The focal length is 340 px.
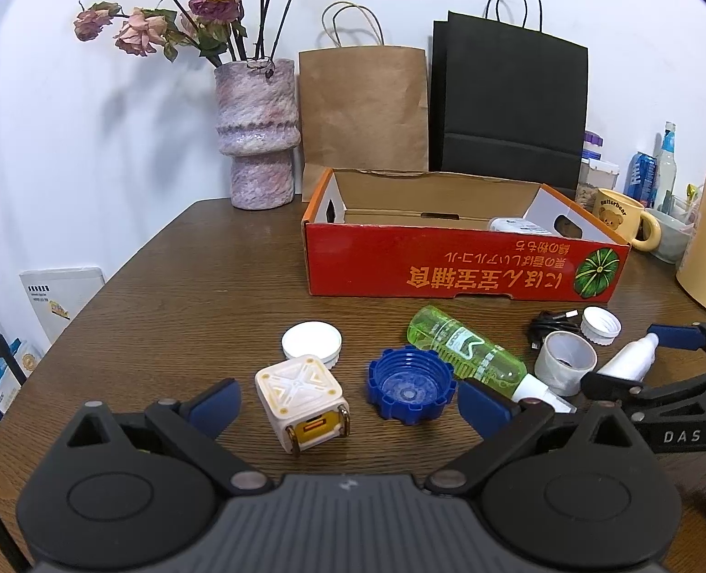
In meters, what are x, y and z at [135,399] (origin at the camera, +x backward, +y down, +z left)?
(-0.199, 0.081, 0.157)

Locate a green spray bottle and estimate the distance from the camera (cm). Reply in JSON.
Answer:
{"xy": [461, 348], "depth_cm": 21.0}

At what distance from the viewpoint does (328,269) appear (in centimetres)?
29.4

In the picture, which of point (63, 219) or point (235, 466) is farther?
point (63, 219)

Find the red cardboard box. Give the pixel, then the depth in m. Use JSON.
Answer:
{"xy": [443, 271], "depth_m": 0.291}

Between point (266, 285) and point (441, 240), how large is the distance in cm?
17.4

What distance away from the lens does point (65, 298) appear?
74.4cm

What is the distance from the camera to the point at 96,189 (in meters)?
0.605

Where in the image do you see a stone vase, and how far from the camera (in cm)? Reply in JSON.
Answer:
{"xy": [256, 134], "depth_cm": 45.3}

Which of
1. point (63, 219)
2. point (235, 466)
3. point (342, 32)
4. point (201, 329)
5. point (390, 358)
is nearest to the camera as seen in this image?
point (235, 466)

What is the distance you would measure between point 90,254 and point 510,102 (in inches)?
38.62

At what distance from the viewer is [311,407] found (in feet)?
0.539

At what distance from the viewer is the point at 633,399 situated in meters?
0.129

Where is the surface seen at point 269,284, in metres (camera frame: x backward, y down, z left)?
(-0.333, -0.002, 0.083)

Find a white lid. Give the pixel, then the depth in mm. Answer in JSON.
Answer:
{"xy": [312, 341], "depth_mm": 235}

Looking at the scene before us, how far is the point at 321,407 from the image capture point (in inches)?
6.52

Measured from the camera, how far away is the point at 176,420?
3.07 inches

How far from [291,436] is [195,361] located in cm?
12.0

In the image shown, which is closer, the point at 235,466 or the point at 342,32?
the point at 235,466

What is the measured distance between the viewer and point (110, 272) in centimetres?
72.0

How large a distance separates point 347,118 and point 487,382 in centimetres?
45.9

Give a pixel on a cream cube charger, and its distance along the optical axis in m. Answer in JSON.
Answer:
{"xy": [302, 398], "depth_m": 0.169}

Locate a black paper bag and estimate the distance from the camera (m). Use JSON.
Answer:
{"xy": [507, 98], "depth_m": 0.429}
